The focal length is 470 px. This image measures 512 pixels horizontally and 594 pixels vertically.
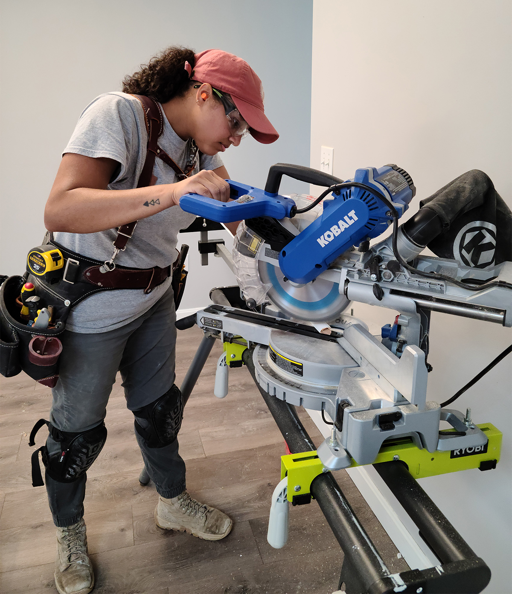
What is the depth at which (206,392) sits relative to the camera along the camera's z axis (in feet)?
8.25

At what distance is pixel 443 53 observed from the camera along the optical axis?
118 cm

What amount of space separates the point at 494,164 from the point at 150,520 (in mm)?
1560

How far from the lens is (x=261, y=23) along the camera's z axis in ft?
10.1

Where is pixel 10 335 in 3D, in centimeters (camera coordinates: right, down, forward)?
(-61, 10, 118)

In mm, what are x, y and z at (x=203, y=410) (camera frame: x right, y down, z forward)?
(-259, 559, 2346)

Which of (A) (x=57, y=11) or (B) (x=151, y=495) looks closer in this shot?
(B) (x=151, y=495)

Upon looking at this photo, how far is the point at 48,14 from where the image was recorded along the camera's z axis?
2.74 meters

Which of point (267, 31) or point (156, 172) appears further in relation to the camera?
point (267, 31)

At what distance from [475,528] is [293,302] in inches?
30.0

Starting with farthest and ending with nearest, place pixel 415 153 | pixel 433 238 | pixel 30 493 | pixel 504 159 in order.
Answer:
pixel 30 493 → pixel 415 153 → pixel 504 159 → pixel 433 238

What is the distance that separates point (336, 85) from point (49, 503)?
171cm

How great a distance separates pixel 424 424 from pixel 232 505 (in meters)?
1.18

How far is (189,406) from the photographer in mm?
2373

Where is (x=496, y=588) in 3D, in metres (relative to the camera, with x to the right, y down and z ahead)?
(0.59, 0.71, 1.16)

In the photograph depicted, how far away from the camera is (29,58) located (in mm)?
2785

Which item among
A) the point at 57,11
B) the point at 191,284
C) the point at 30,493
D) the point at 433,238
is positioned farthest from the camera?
the point at 191,284

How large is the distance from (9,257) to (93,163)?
2456 mm

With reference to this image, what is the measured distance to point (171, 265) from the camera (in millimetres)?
1412

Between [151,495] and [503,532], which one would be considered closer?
[503,532]

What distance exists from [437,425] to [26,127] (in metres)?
2.97

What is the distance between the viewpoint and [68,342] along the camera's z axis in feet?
4.01

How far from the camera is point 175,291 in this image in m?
1.58
